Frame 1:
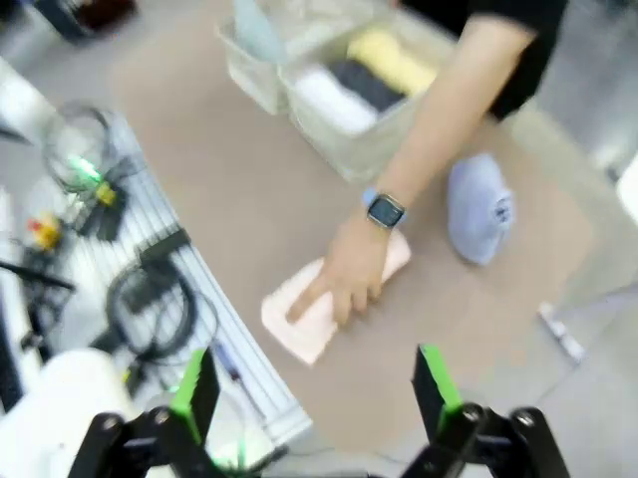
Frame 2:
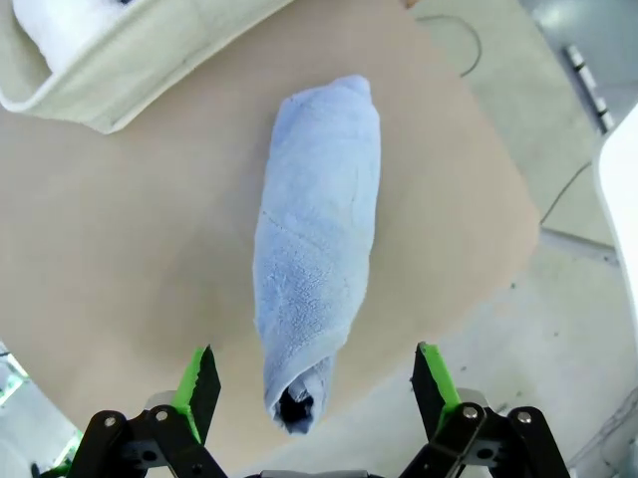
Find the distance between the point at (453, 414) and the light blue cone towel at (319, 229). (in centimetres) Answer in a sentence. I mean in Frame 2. distance from the point at (453, 414) to the light blue cone towel at (319, 229) is roughly 12.5 centimeters
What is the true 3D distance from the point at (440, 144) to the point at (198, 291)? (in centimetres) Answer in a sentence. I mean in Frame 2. The vector from the point at (440, 144) to the point at (198, 291) has a length of 26.6 centimeters.
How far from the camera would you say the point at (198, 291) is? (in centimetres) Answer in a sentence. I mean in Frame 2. The point at (198, 291) has a depth from the camera of 32.5 centimeters.
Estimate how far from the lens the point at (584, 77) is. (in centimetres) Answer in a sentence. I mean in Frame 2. In camera coordinates, the point at (584, 77) has a depth of 121.3 centimeters.
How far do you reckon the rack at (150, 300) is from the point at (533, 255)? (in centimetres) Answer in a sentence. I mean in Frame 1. Between the rack at (150, 300) and the point at (533, 255), the distance is 76.3 centimeters.
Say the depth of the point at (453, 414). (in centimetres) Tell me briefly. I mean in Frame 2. The point at (453, 414) is at a depth of 8.8 centimeters.
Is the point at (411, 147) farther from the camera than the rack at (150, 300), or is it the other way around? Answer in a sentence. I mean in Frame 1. Of the point at (411, 147) and the rack at (150, 300), the one with the larger depth is the rack at (150, 300).
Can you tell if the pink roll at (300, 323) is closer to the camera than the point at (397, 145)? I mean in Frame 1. Yes
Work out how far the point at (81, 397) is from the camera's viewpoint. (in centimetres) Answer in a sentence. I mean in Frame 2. The camera sees the point at (81, 397) at a depth of 33.5 centimeters.
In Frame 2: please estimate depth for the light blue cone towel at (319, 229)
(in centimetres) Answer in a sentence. The light blue cone towel at (319, 229) appears at a camera distance of 19.4 centimeters.
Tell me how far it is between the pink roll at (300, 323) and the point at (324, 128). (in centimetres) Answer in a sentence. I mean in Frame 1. The straight-line distance between the pink roll at (300, 323) and the point at (324, 128) is 29.7 centimeters.
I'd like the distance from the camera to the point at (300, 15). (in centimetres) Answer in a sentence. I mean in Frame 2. The camera sees the point at (300, 15) at a depth of 28.4 centimeters.
